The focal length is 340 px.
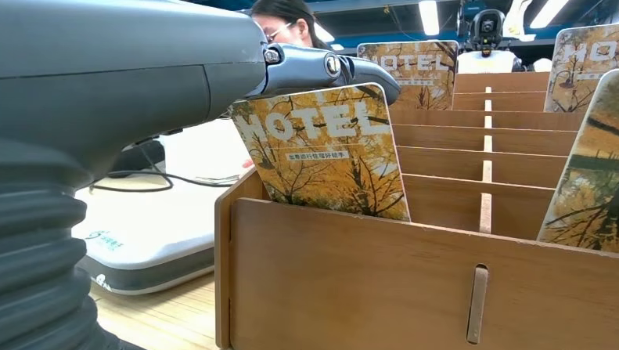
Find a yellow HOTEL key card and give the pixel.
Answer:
[325,152]

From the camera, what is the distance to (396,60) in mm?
192

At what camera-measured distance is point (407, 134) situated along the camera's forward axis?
17.7cm

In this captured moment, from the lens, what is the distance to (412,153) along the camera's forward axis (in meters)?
0.154

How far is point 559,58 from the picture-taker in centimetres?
16.4

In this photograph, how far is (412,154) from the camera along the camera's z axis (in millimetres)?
154

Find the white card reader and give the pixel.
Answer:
(145, 243)
